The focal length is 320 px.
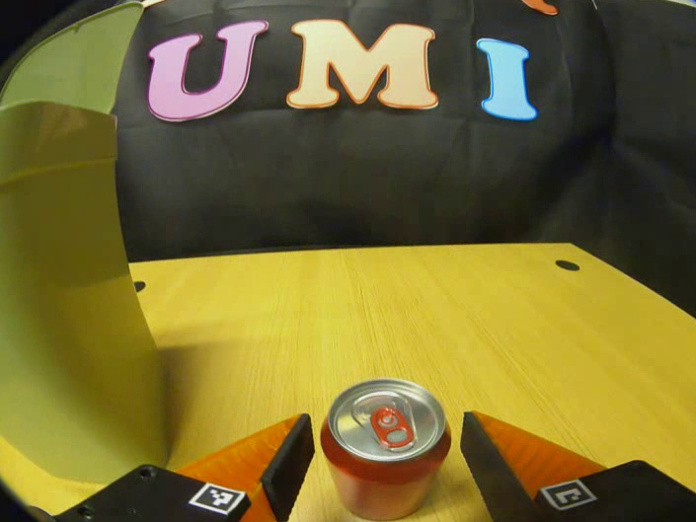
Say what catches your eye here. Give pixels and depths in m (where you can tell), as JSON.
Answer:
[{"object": "pale green bin", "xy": [32, 299]}, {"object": "red pop can", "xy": [386, 452], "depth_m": 0.109}, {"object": "wooden desktop", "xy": [446, 319], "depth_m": 0.387}]

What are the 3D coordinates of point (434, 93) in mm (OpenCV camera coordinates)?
(181, -438, 596)

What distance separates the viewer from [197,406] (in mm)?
249

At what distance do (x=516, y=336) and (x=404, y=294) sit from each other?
0.585ft

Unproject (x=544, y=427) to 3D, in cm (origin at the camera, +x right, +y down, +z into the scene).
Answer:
(17.3, 17.0, 20.1)

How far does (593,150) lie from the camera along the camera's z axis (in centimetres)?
57.0

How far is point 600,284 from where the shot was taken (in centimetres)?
45.2

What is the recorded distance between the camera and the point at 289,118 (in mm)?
603

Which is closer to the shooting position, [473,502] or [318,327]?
[473,502]

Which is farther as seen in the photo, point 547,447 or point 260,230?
point 260,230

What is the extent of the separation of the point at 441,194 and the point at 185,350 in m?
0.628

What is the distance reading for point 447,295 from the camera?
0.444m

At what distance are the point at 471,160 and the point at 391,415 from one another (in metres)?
0.695

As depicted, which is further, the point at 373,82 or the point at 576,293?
the point at 373,82

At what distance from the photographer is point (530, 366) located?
0.283m

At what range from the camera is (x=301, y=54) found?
1.797 feet

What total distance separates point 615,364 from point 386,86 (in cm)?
71.6

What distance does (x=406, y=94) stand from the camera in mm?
597
